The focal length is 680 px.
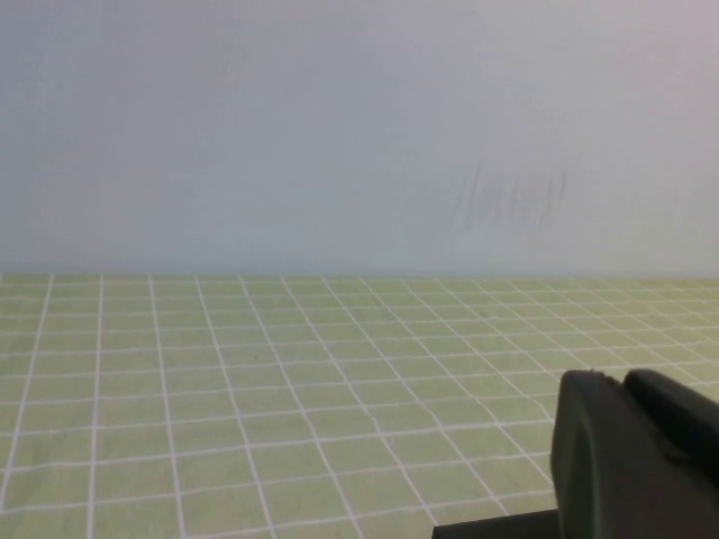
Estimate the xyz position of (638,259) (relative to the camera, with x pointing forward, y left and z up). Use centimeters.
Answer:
(99.4, -41.2, 2.7)

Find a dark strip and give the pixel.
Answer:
[494, 526]

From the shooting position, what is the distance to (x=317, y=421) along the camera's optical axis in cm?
51.8

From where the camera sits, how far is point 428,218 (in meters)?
0.866

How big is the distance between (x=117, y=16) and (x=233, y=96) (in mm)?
134

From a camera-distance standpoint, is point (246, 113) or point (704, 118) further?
point (704, 118)

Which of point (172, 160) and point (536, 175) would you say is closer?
point (172, 160)

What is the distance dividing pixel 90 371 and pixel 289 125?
0.353 meters

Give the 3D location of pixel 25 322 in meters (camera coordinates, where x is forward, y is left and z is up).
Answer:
(0.630, 0.304, -0.041)

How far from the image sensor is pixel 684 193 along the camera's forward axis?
0.971 m

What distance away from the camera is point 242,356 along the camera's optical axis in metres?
0.613

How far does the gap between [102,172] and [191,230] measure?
0.113 metres

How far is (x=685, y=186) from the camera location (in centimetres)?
96.8

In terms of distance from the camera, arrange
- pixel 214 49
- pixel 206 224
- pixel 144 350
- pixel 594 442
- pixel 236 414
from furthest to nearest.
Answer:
pixel 206 224 → pixel 214 49 → pixel 144 350 → pixel 236 414 → pixel 594 442

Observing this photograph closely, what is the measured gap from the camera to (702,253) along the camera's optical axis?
1026mm

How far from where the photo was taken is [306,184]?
2.623ft

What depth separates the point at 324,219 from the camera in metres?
0.824

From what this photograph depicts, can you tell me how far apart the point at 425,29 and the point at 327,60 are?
0.117m
